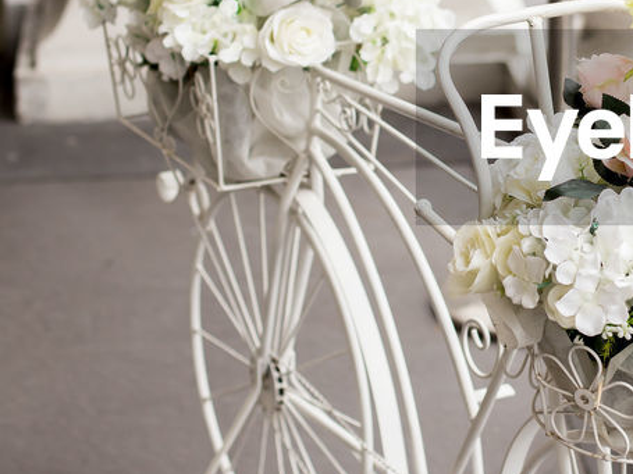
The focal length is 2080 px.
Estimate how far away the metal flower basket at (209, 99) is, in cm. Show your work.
Edges: (111, 73), (312, 117)
Actual size ≈ 33.2 cm
Apparent size = √((312 − 111)² + (117 − 73)²) = 206 px
Depth = focal length × actual size ÷ apparent size = 2080 × 33.2 ÷ 206 = 335.2 cm
